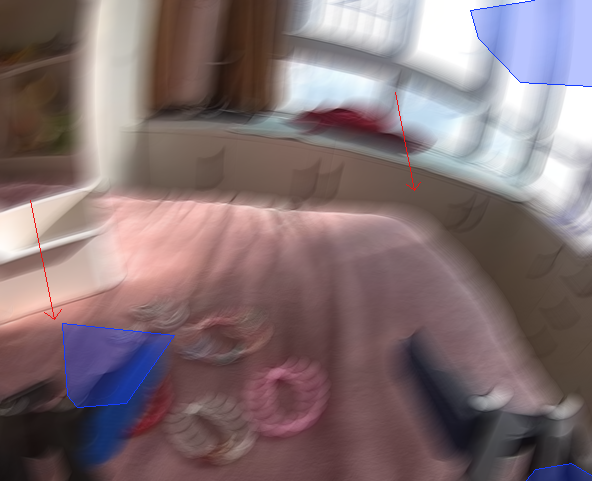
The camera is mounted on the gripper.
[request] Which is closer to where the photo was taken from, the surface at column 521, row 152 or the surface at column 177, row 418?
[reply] surface at column 177, row 418
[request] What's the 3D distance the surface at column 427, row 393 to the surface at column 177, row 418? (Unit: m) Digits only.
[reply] 0.235
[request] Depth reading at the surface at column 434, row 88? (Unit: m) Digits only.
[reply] 1.442
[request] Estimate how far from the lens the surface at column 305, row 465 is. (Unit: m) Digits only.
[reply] 0.195
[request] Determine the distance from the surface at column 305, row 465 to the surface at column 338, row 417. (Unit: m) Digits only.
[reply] 0.058
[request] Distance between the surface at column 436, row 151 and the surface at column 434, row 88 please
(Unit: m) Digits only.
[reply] 0.412
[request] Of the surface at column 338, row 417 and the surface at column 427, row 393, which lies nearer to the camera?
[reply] surface at column 427, row 393
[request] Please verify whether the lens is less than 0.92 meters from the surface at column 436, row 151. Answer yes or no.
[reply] No
